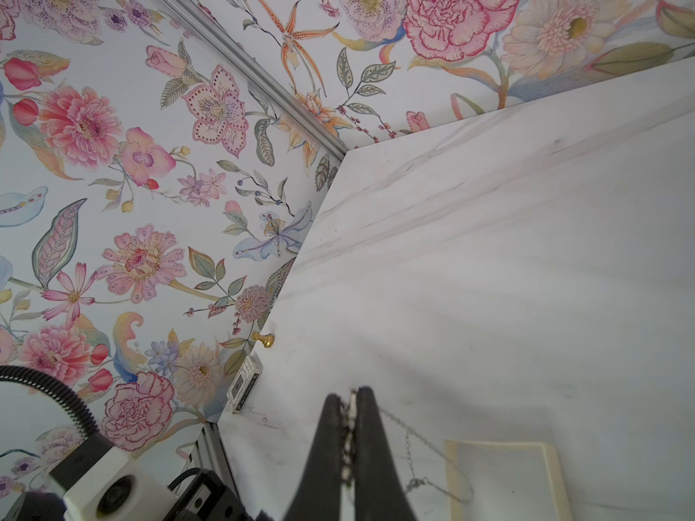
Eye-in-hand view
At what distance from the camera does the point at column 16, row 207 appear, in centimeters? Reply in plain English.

From the lens, the point at column 16, row 207 is about 48 cm away.

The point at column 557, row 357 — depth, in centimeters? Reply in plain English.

Seen from the camera, the point at column 557, row 357 lies at a depth of 27 cm.

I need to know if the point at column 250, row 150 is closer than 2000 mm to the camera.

Yep.

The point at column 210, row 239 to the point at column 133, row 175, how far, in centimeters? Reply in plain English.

The distance from the point at column 210, row 239 to the point at column 133, row 175 is 19 cm.

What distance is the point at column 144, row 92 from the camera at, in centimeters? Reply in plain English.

The range from the camera to the point at column 144, row 92 is 56 cm.

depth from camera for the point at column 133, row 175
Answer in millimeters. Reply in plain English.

The estimated depth of the point at column 133, row 175 from the camera is 564 mm.

